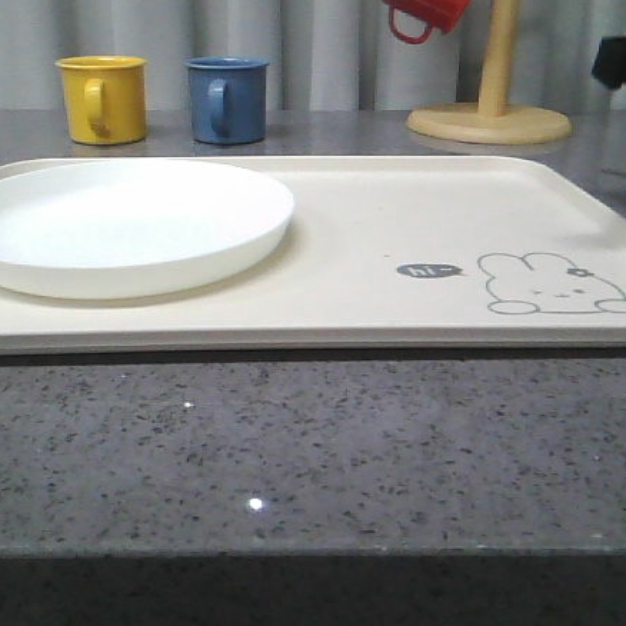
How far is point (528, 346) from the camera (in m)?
0.275
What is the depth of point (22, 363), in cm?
27.2
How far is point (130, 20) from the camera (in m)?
0.734
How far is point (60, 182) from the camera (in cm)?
44.4
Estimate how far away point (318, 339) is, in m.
0.267
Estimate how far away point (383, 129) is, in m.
0.802
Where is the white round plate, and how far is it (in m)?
(3, 227), 0.403 m
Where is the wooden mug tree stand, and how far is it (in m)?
(492, 119), 0.665 m
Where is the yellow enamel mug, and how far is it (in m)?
(103, 93), 0.586 m
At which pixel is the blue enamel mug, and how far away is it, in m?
(226, 90), 0.587 m
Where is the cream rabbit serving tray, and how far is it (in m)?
(603, 273), 0.346 m
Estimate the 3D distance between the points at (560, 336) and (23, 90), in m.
0.675
